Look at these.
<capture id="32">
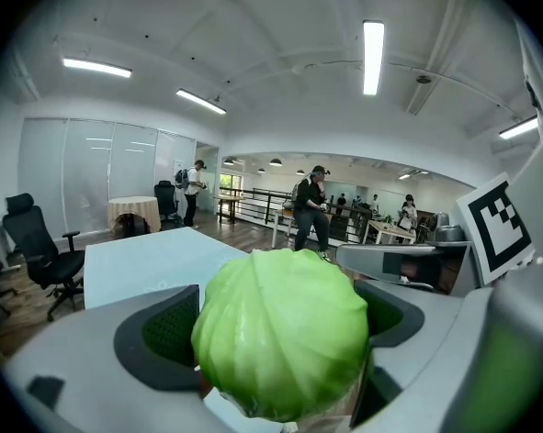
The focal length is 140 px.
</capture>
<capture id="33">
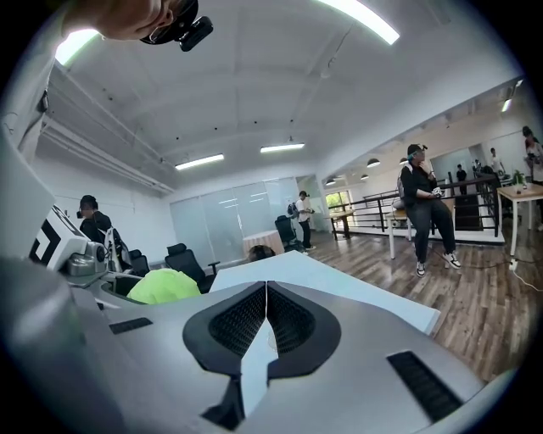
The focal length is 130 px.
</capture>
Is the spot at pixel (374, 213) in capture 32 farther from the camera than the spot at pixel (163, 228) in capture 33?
Yes.
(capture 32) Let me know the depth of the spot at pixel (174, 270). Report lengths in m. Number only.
0.53
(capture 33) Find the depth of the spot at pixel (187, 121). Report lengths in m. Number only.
2.09
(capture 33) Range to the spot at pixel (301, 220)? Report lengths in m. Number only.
3.31
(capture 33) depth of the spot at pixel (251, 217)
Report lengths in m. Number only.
3.70
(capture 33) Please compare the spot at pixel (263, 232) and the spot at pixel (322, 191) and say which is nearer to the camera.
spot at pixel (263, 232)
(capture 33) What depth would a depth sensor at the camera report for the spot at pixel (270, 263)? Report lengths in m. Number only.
1.06
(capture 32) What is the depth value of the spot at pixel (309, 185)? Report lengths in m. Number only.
2.15
